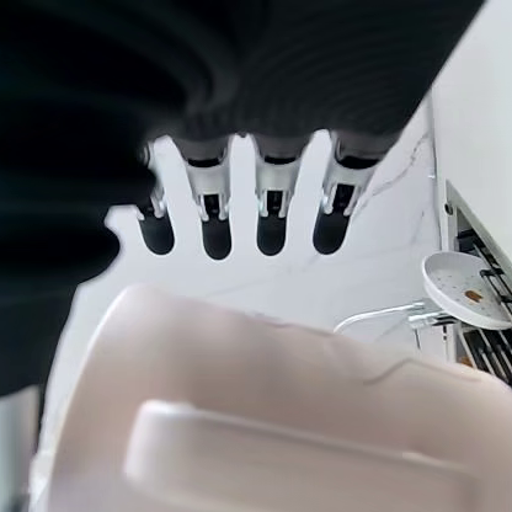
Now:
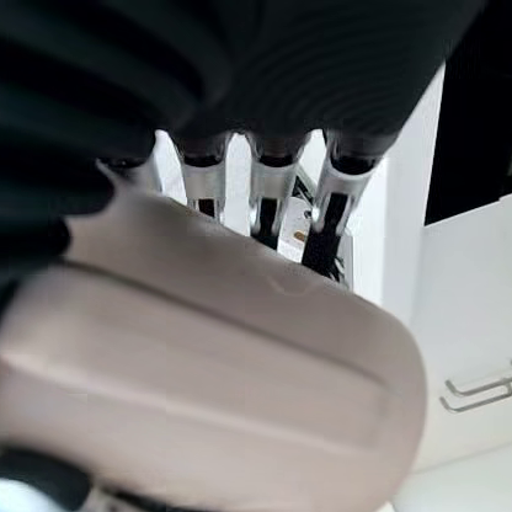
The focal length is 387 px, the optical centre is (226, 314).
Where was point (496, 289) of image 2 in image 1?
out of view
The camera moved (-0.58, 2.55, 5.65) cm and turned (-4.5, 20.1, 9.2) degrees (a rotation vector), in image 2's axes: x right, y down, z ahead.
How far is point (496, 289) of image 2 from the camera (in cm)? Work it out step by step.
Match in image 1: out of view, so can't triangulate
Depth by eye ≈ 58.7 cm
